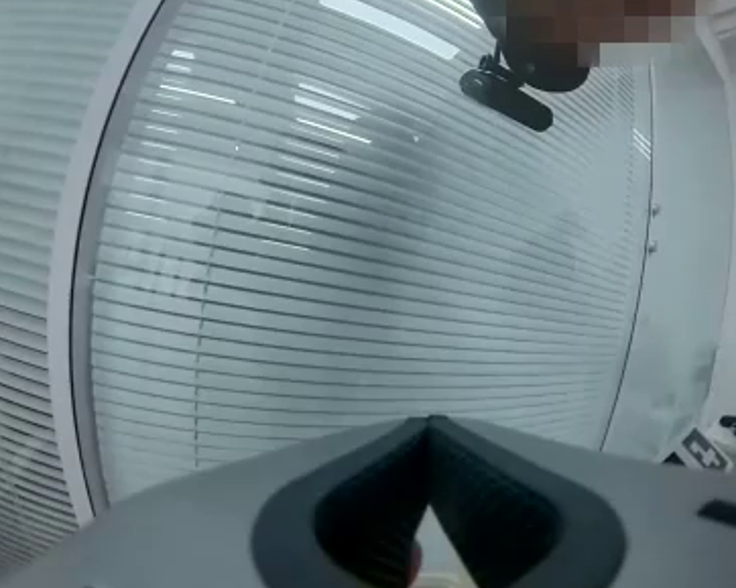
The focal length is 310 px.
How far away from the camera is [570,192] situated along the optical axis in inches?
18.13

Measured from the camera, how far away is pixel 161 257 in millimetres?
333

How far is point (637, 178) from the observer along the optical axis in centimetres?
51.0

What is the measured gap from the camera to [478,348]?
0.469 m

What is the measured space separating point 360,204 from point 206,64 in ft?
0.832

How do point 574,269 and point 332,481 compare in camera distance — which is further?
point 574,269

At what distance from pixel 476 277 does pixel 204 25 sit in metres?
0.497

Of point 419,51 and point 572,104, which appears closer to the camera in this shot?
point 419,51

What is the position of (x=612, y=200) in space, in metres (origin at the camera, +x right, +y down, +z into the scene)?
(0.506, -0.193, 0.496)

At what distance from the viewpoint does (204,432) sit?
39.3cm

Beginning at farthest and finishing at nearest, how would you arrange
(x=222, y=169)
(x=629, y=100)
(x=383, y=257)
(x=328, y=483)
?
(x=629, y=100), (x=383, y=257), (x=222, y=169), (x=328, y=483)

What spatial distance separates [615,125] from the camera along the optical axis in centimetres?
46.7

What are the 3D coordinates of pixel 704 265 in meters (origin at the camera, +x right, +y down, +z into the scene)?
(0.979, -0.066, 0.578)

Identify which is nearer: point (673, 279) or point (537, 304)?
point (537, 304)

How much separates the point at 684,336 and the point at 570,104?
80.0 cm

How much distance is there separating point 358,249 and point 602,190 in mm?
510

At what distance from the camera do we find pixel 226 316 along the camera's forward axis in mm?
371

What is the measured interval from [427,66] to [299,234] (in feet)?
0.952

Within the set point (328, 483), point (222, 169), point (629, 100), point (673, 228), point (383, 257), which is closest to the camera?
point (328, 483)

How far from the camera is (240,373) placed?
0.389 m

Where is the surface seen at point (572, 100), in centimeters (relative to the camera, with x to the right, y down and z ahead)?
(37.1, -36.3, 42.7)

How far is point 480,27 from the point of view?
354 mm

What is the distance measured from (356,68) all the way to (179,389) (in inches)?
18.35
